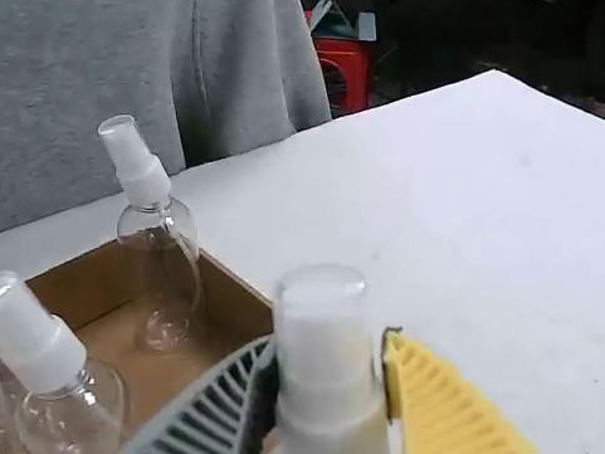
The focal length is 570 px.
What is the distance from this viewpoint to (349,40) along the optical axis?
5.090 feet

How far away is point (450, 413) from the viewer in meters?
0.097

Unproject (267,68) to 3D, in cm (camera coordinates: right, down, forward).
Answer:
(-3.2, -14.6, 53.0)

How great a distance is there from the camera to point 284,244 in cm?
45.2

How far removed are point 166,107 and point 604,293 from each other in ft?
1.225

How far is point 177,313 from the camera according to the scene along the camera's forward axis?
0.372m

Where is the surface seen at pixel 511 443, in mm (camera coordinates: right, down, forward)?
(33, 34, 88)

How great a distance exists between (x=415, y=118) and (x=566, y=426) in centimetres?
38.5

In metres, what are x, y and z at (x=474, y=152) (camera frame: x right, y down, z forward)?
(0.174, -0.075, 0.564)

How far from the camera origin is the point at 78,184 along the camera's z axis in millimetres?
478

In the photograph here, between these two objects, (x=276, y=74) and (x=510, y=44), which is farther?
(x=510, y=44)

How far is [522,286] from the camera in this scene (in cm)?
41.2

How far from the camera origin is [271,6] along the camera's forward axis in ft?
1.659

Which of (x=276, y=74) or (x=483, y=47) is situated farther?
(x=483, y=47)

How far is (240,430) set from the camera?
95mm

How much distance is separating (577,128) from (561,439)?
397 mm

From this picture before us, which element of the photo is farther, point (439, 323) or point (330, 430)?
point (439, 323)

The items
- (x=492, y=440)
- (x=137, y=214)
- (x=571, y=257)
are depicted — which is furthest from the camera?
(x=571, y=257)

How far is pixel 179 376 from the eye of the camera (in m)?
0.351

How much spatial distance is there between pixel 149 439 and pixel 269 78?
18.74 inches

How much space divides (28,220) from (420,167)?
343mm

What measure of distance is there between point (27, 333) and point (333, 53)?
1436 millimetres

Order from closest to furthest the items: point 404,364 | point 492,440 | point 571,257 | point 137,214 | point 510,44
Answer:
point 492,440
point 404,364
point 137,214
point 571,257
point 510,44
